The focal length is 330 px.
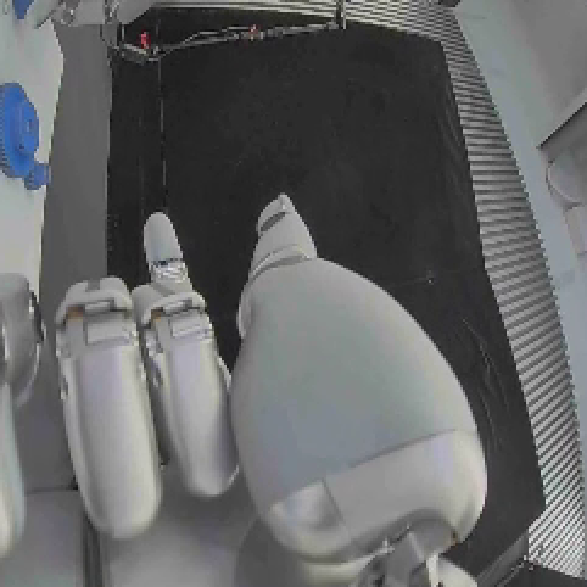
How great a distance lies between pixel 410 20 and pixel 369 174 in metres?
0.872

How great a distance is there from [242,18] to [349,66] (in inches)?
16.44

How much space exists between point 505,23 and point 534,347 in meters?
1.895

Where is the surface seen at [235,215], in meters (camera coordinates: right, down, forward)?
(-0.159, -0.169, 0.872)

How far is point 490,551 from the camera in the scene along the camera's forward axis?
0.974m

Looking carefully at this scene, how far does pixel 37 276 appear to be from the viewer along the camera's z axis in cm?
23.6

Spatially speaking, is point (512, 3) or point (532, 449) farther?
point (512, 3)

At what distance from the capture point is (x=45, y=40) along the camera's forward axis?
8.89 inches

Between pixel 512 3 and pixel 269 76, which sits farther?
pixel 512 3

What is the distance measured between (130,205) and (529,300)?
1.632 metres

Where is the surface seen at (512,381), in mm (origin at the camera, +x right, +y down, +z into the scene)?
(895, 306, 1178)

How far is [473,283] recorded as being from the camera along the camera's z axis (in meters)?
1.183

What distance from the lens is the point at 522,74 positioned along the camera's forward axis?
1.702 m

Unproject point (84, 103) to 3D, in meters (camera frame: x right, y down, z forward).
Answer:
(-0.300, -0.213, 0.375)

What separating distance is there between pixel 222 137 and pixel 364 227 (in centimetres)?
48.9

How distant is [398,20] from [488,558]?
185.7cm

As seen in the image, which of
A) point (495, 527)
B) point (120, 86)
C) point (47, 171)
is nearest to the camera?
point (47, 171)

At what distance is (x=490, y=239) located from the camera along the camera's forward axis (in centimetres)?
128.1

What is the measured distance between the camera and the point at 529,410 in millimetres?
1212

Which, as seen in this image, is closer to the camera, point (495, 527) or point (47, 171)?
point (47, 171)

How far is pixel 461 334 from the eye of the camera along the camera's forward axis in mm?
1117

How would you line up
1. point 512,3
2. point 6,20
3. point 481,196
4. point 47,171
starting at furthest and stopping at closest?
point 512,3
point 481,196
point 47,171
point 6,20

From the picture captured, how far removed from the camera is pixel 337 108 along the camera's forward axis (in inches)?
40.83
